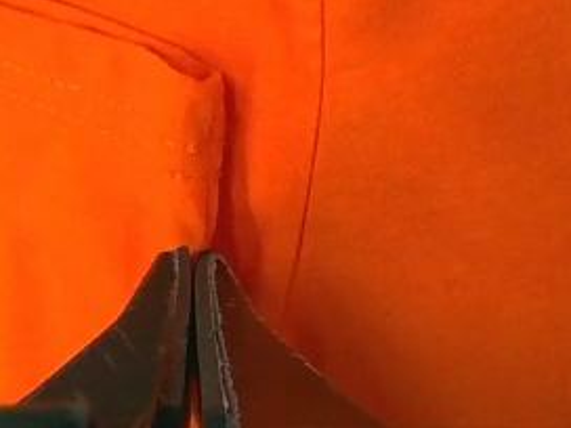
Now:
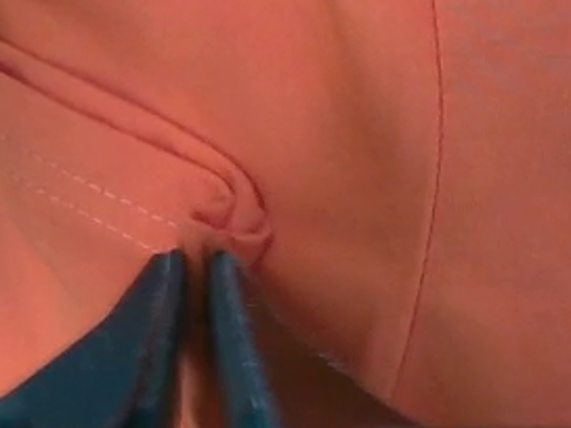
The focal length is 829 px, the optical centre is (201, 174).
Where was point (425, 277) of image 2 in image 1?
[294, 201]
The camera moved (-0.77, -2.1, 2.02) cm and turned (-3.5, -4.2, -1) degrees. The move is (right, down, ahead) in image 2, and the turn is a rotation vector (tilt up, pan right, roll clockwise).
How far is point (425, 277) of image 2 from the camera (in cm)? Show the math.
In image 1: (294, 201)
Lens distortion: small
Without the rotation = (294, 201) rotated by (3.5, 4.2, 1) degrees = (356, 153)
Disparity in y = 153 - 277 = -124 px
Pixels from centre = 153 - 174 = -21 px
Depth = (focal length * move down - pixels from centre * move ahead) / disparity = (829 * (-2.1) - (-21) * 2.02) / (-124) = (-1740.9 - (-42.42)) / (-124) = -1698.48 / (-124) = 13.7 cm
